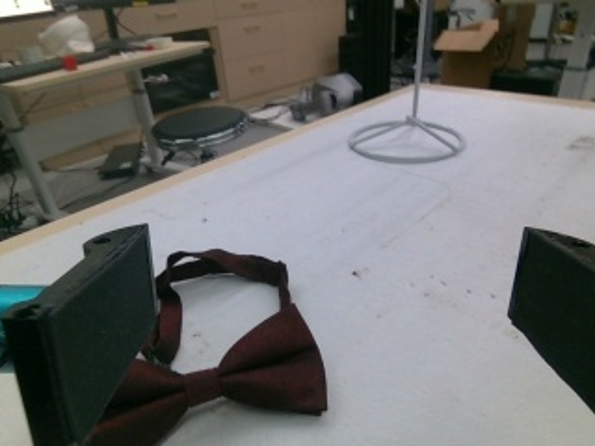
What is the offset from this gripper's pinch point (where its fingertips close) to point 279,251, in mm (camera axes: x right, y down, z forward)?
(-22, 15, 204)

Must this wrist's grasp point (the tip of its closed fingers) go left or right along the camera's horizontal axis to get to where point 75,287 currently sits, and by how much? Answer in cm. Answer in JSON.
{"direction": "left", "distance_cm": 4.4}

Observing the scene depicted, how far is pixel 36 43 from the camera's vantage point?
197.8 centimetres

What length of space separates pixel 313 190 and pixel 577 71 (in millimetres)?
2024

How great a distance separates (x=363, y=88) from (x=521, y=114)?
6.035 feet

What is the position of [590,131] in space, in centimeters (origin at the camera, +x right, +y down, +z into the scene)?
(34.9, -11.0, 48.3)

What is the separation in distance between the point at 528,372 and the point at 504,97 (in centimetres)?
53.9

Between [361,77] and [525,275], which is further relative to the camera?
[361,77]

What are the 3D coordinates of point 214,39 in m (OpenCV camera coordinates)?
(-0.557, -1.228, 2.691)

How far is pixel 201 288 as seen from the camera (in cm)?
28.6

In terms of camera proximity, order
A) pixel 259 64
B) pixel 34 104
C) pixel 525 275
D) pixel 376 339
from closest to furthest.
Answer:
1. pixel 525 275
2. pixel 376 339
3. pixel 34 104
4. pixel 259 64

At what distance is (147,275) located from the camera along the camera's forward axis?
3.49 inches

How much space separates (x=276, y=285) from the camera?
28.2cm

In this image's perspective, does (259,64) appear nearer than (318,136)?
No

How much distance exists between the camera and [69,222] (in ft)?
1.39

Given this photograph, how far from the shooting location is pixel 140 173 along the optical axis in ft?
7.21

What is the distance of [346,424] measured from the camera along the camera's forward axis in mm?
191

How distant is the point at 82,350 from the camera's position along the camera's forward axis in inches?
2.52

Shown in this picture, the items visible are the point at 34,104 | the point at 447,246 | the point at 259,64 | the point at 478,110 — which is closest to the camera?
the point at 447,246

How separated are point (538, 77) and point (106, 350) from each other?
2446 millimetres

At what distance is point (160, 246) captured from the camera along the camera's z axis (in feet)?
1.11

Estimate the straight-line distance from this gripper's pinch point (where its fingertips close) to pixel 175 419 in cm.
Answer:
12.8

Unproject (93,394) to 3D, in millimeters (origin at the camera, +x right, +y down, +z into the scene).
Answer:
(-34, 29, 66)

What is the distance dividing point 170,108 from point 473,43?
193.2 cm

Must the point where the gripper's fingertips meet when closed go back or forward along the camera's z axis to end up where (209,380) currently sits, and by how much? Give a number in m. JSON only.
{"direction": "forward", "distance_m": 0.078}

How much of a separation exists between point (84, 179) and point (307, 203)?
218.1 centimetres

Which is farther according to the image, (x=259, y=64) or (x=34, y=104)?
(x=259, y=64)
